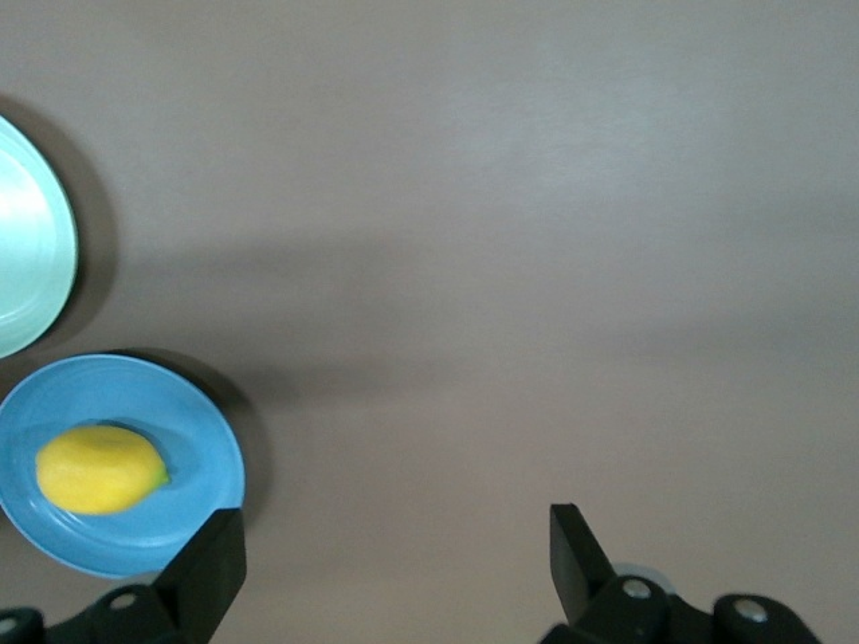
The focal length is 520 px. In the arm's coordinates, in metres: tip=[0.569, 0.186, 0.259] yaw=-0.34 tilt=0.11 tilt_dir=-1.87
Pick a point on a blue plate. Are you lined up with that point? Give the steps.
Blue plate: pixel (136, 395)
Going straight down, the gripper lands at: (414, 327)
Error right in the picture ≈ -0.224 m
Error up in the picture ≈ -0.052 m
Picture right, in the arm's axes = (cos(yaw), sin(yaw)) = (cos(-0.34), sin(-0.34)) = (0.943, -0.333)
Picture up, in the arm's axes = (-sin(yaw), cos(yaw)) = (0.333, 0.943)
Move = error right × picture right + error up × picture up = -0.224 × (0.943, -0.333) + (-0.052) × (0.333, 0.943) = (-0.229, 0.026) m
Target = tip + move = (0.569, 0.186) + (-0.229, 0.026) = (0.340, 0.212) m
Distance to move = √((-0.229)² + 0.026²) = 0.230 m
Lined up (within 0.02 m)? 0.230 ≥ 0.02, so no
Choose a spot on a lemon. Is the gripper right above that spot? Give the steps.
Lemon: pixel (97, 468)
Going straight down, the gripper lands at: (414, 327)
Error right in the picture ≈ -0.234 m
Error up in the picture ≈ -0.092 m
Picture right, in the arm's axes = (cos(yaw), sin(yaw)) = (cos(-0.34), sin(-0.34)) = (0.943, -0.333)
Picture up, in the arm's axes = (-sin(yaw), cos(yaw)) = (0.333, 0.943)
Move = error right × picture right + error up × picture up = -0.234 × (0.943, -0.333) + (-0.092) × (0.333, 0.943) = (-0.251, -0.009) m
Target = tip + move = (0.569, 0.186) + (-0.251, -0.009) = (0.318, 0.177) m
Distance to move = √((-0.251)² + (-0.009)²) = 0.251 m
Lined up (within 0.02 m)? 0.251 ≥ 0.02, so no
